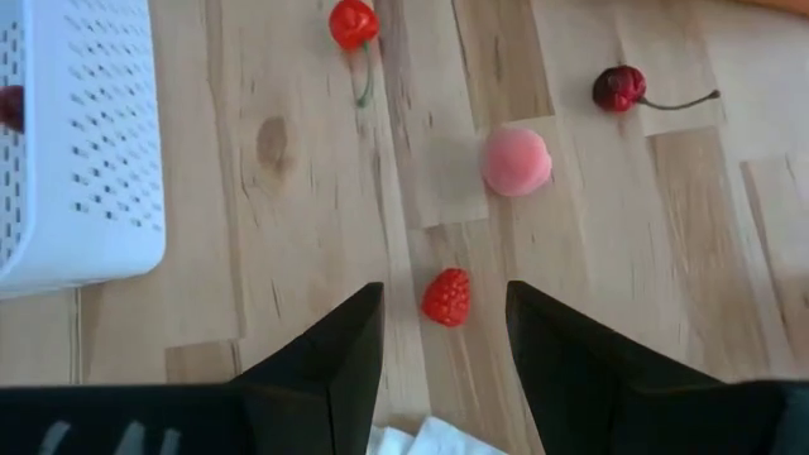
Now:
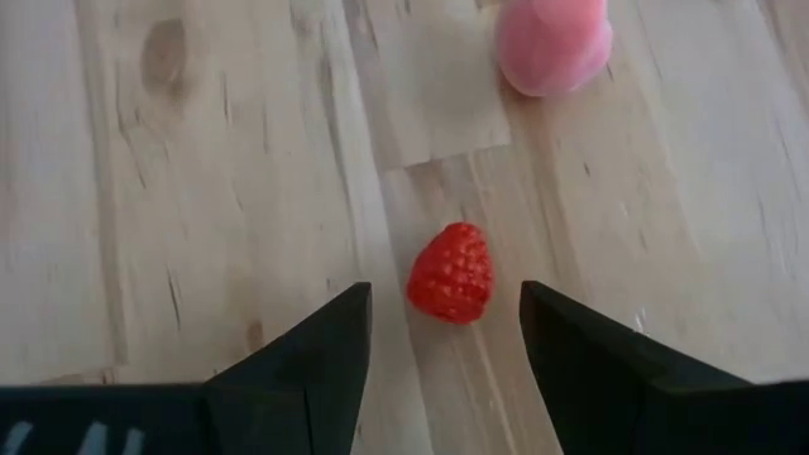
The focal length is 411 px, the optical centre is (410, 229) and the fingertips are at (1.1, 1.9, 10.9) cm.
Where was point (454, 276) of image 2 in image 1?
[449, 301]
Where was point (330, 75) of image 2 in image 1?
[379, 163]
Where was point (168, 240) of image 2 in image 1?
[273, 262]
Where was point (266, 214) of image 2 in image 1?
[335, 250]
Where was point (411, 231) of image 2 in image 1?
[424, 268]
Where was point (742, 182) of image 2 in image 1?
[624, 253]
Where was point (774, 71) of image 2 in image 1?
[650, 189]
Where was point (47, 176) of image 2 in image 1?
[195, 216]
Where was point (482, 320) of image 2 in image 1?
[463, 325]
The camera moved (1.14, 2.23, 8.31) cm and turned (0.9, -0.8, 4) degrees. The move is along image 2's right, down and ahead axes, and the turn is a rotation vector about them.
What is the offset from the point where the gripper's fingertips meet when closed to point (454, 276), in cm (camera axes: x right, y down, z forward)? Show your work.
Match in image 1: (449, 301)
Lens distortion: small
Without the rotation = (449, 301) rotated by (-0.9, 0.8, -4) degrees = (460, 305)
Shift in y = 305 - 276 = 29 px
Pixels from centre = 305 - 229 = 76 px
Depth = (focal length * move down - pixels from centre * move ahead) / shift = (411 * 2.23 - 76 * 8.31) / 29 = (916.53 - 631.56) / 29 = 284.97 / 29 = 9.8 cm
Right of the camera = (x - centre x) * depth / focal length = (454 - 410) * 9.8 / 411 = 1.0 cm
Down from the camera = (y - centre y) * depth / focal length = (276 - 229) * 9.8 / 411 = 1.1 cm
From the fingertips = (right, down, depth) - fingertips = (1.0, 1.1, 9.8) - (1.1, 1.9, 10.9) = (-0.1, -0.8, -1.1) cm
Between the fingers? maybe
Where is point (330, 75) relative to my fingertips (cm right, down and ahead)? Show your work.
Match in image 1: (379, 163)
Lens distortion: small
Without the rotation = (379, 163) rotated by (-0.9, 0.8, -4) degrees = (381, 172)
Shift in y = 172 - 75 = 97 px
Pixels from centre = 172 - 229 = -57 px
Depth = (focal length * move down - pixels from centre * move ahead) / shift = (411 * 2.23 - (-57) * 8.31) / 97 = (916.53 - (-473.67)) / 97 = 1390.2 / 97 = 14.3 cm
Right of the camera = (x - centre x) * depth / focal length = (330 - 410) * 14.3 / 411 = -2.8 cm
Down from the camera = (y - centre y) * depth / focal length = (75 - 229) * 14.3 / 411 = -5.4 cm
From the fingertips = (right, down, depth) - fingertips = (-2.8, -5.4, 14.3) - (1.1, 1.9, 10.9) = (-3.9, -7.3, 3.4) cm
Between the fingers? no
